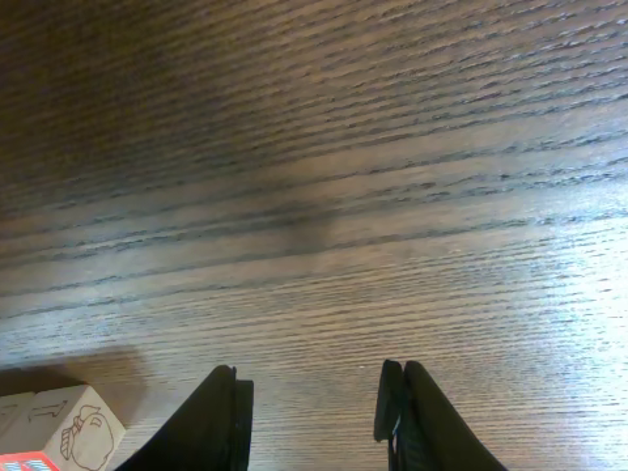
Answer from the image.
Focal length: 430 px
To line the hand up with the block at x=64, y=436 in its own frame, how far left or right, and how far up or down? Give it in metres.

Left by 0.084 metres; down by 0.064 metres

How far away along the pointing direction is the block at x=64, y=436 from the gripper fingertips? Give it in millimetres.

40 millimetres

